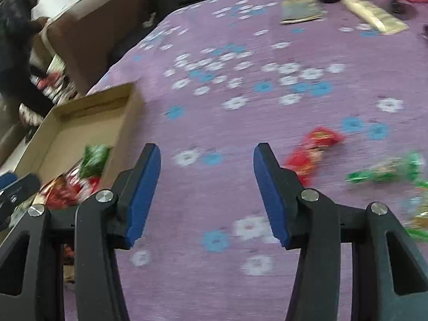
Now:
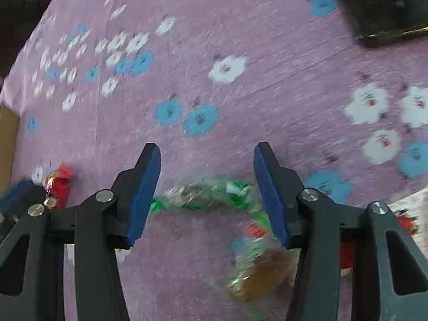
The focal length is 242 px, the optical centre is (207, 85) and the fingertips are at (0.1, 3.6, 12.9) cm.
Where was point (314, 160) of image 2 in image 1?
out of view
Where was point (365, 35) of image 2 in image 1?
out of view
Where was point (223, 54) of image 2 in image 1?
[385, 96]
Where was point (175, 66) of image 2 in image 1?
[353, 96]
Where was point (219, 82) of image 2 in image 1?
[385, 111]
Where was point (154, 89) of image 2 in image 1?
[338, 108]
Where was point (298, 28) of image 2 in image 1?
[427, 88]
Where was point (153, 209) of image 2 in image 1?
[355, 179]
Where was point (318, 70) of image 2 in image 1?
out of view
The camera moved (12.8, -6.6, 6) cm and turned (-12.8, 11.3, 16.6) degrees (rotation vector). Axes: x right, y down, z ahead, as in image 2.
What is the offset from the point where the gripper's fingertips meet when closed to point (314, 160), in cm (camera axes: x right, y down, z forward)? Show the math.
In image 1: out of view, so can't triangulate
Estimated depth ≈ 11.1 cm
Right of the camera ≈ 5.5 cm
Down from the camera ≈ 3.8 cm
Offset = (right, down, depth) - fingertips = (5.5, 3.8, 11.1) - (0.1, 3.6, 12.9) = (5.4, 0.2, -1.8) cm
If I closed now, would that point be between the fingertips? no
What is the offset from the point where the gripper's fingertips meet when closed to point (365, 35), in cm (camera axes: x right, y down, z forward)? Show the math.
In image 1: out of view, so can't triangulate
Estimated depth ≈ 12.4 cm
Right of the camera ≈ 9.7 cm
Down from the camera ≈ -3.1 cm
Offset = (right, down, depth) - fingertips = (9.7, -3.1, 12.4) - (0.1, 3.6, 12.9) = (9.6, -6.7, -0.5) cm
If I closed now, would that point be between the fingertips? no
